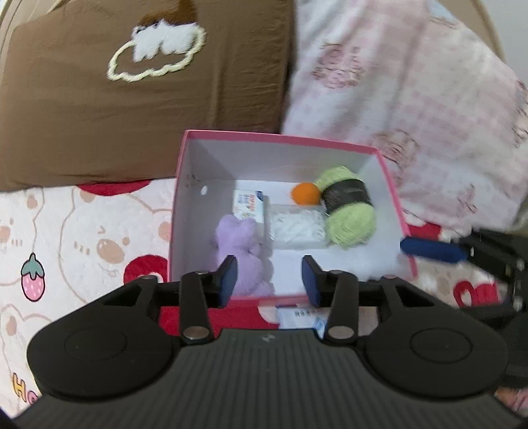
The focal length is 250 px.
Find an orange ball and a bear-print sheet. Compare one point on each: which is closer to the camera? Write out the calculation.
Orange ball: at (305, 195), depth ~ 37.2 cm
Bear-print sheet: at (82, 238), depth ~ 30.2 cm
Depths: 30.2 < 37.2
Closer: bear-print sheet
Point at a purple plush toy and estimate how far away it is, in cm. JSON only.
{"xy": [239, 241], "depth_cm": 29.9}
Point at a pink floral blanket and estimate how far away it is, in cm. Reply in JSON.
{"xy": [412, 99], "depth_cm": 30.9}
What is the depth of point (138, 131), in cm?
30.8
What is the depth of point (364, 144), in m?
0.37
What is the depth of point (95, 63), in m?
0.26
